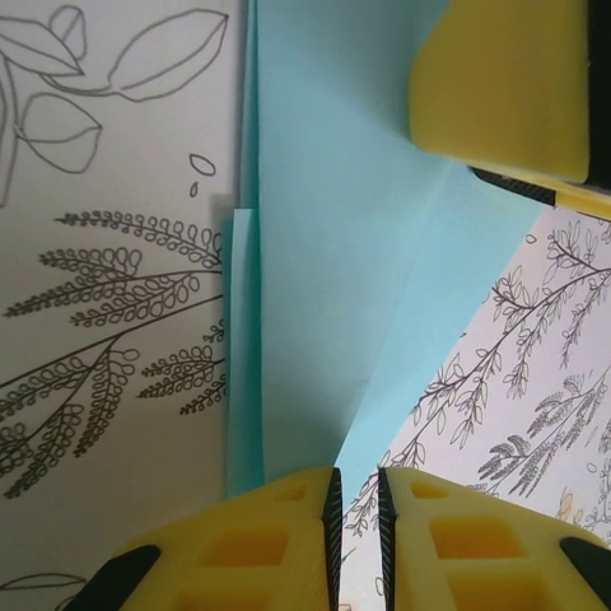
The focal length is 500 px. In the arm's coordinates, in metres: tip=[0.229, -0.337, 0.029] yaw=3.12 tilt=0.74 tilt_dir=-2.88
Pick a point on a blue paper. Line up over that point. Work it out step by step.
Blue paper: pixel (355, 203)
Where the gripper would land: (323, 463)
Gap right in the picture: about 0.008 m
Gap up in the picture: about 0.052 m
Picture right, in the arm's axes = (cos(yaw), sin(yaw)) = (cos(3.12), sin(3.12)) = (-1.000, 0.022)
Picture up, in the arm's axes = (-sin(yaw), cos(yaw)) = (-0.022, -1.000)
Move = gap right * picture right + gap up * picture up = 0.008 * (-1.000, 0.022) + 0.052 * (-0.022, -1.000) = (-0.009, -0.052) m
Target = tip + move = (0.229, -0.337) + (-0.009, -0.052) = (0.220, -0.389) m
Distance to move = sqrt((-0.009)^2 + (-0.052)^2) = 0.053 m
Lined up already (within 0.02 m)? 0.053 >= 0.02, so no
